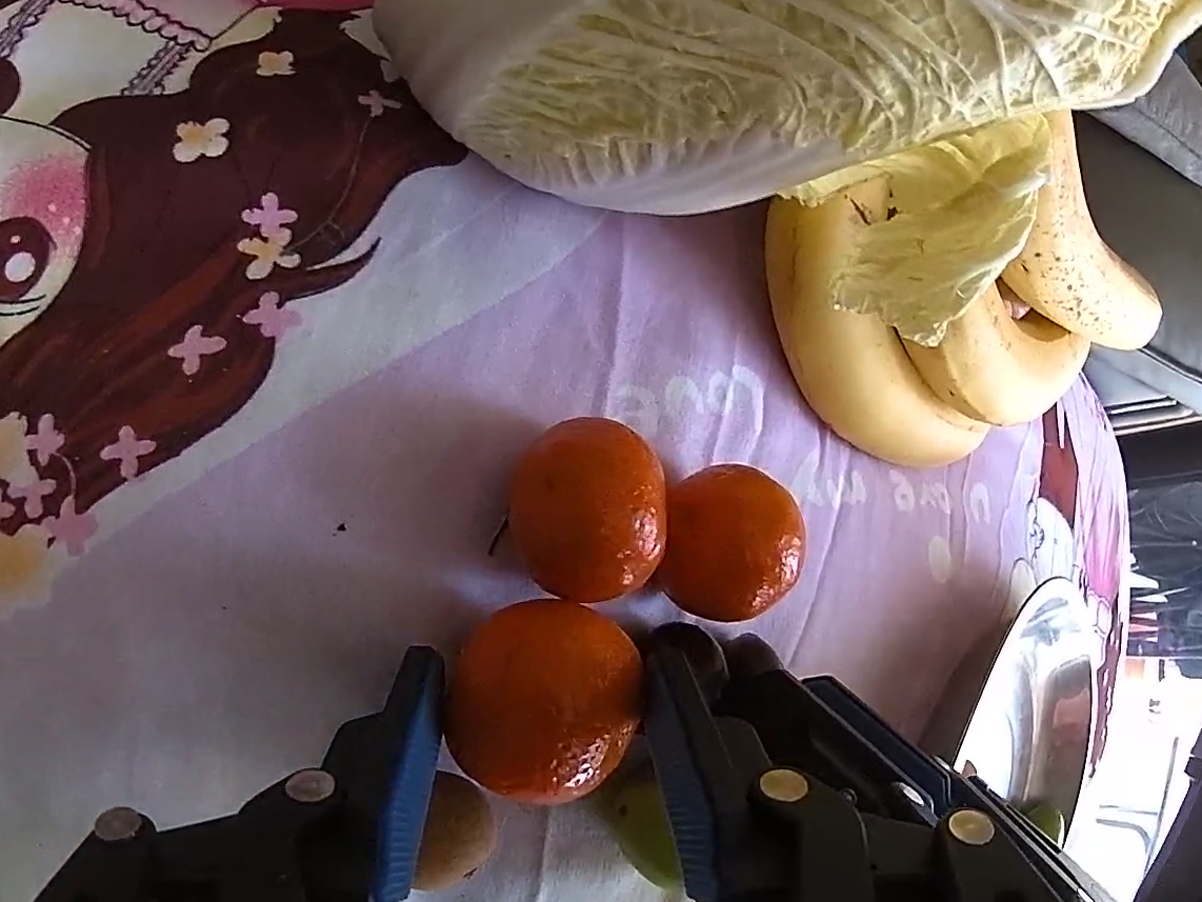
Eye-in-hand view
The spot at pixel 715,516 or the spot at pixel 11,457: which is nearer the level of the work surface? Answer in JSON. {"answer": "spot at pixel 11,457"}
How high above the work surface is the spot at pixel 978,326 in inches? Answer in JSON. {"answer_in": 2.2}
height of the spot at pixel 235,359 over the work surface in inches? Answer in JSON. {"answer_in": 0.0}
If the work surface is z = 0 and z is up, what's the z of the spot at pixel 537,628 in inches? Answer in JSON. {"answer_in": 0.9}
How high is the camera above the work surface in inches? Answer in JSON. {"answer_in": 5.0}
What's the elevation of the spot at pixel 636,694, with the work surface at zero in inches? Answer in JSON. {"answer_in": 1.1}
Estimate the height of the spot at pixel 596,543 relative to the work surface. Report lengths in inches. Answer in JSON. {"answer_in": 1.0}
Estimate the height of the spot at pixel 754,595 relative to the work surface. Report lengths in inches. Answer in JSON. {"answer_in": 0.9}
